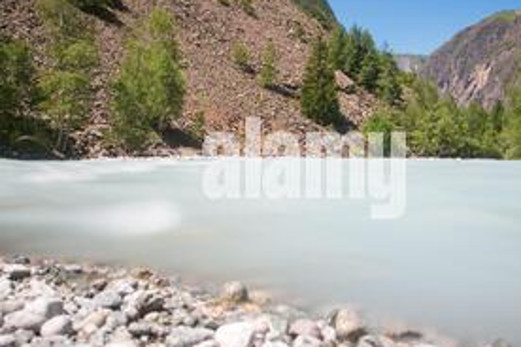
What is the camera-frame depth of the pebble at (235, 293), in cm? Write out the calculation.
Edge pixels: (222, 292), (248, 292)
Real size across the view ≈ 33.1 cm
Size in pixels = 248 - 222 = 26 px
Focal length ≈ 450 px
Depth = focal length * real size / size in pixels = 450 * 33.1 / 26 = 572.9 cm
